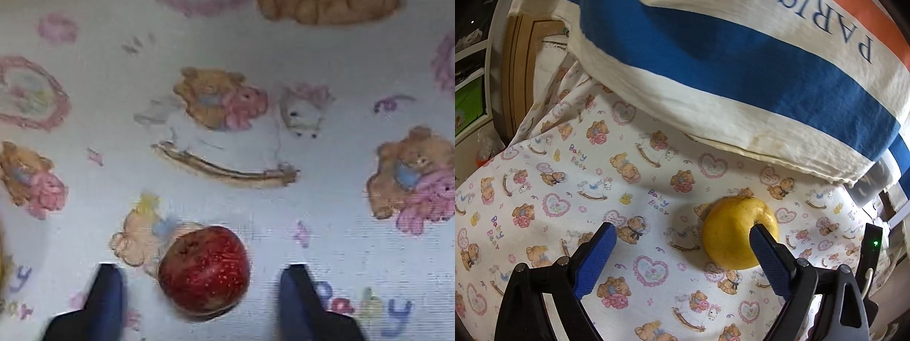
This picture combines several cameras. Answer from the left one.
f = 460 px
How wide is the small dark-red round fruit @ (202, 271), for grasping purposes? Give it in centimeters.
Approximately 2.6 centimeters.
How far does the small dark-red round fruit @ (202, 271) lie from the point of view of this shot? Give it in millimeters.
The camera is 121 millimeters from the small dark-red round fruit @ (202, 271).
